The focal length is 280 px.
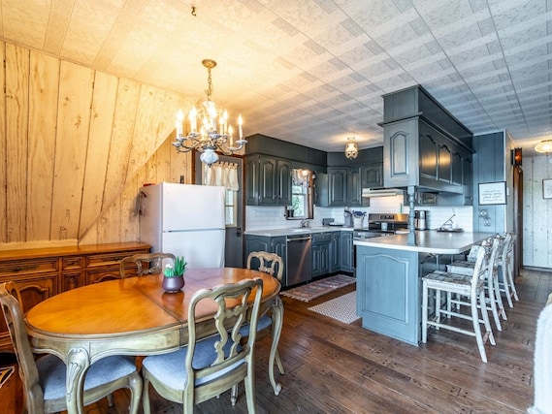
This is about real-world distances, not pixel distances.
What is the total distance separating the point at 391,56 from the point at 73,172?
314 centimetres

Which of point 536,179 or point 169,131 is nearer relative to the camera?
point 169,131

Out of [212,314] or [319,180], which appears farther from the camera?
[319,180]

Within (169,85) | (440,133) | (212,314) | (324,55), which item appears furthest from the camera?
(440,133)

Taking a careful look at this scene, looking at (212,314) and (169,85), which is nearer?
(212,314)

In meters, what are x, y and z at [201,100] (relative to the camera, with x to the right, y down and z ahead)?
(-0.83, -1.19, 3.15)

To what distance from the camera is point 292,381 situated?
2.11m

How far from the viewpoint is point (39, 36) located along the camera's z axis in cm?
198

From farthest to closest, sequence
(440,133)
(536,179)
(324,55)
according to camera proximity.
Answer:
(536,179) > (440,133) > (324,55)

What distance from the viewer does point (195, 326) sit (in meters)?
1.42

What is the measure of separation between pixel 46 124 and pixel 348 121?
3.39 metres

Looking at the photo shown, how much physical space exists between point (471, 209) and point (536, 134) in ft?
5.17

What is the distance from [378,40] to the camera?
6.83 feet

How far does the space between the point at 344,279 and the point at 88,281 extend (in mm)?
3855

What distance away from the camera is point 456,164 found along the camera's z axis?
156 inches

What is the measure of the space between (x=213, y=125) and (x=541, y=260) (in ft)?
24.1

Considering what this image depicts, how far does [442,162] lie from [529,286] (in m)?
3.04

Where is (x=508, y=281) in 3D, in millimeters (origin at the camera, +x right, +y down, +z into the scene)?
(3334, 1068, 3967)

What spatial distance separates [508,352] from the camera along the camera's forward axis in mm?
2479

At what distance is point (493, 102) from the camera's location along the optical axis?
10.6 ft

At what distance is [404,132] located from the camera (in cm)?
292

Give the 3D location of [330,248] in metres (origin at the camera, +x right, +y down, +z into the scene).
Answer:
(1.03, 0.79, 5.30)

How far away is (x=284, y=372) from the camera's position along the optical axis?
2216 millimetres
